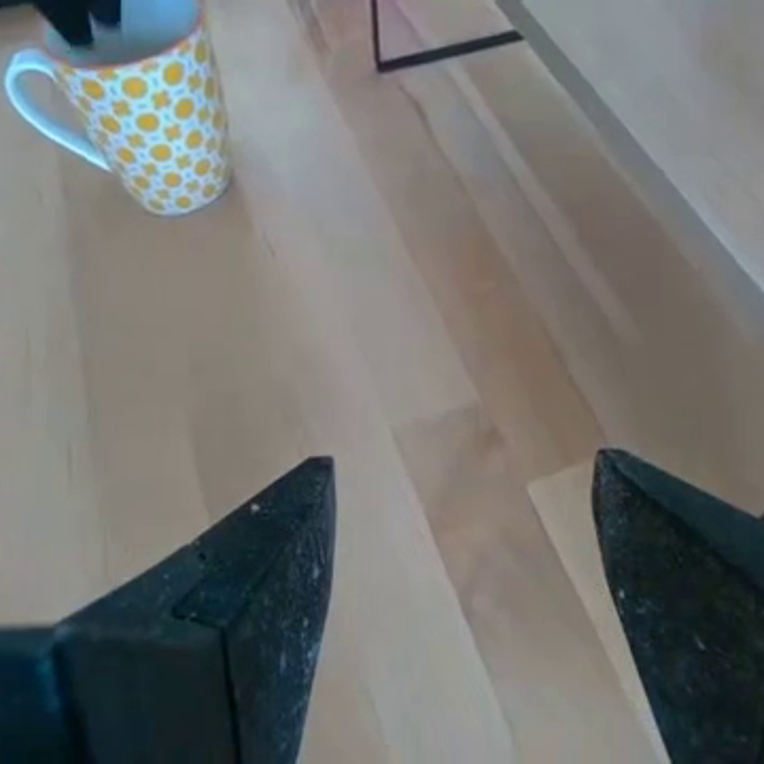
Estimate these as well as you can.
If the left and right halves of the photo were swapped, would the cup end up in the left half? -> no
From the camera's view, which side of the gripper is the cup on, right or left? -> left
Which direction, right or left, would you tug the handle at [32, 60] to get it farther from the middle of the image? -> left
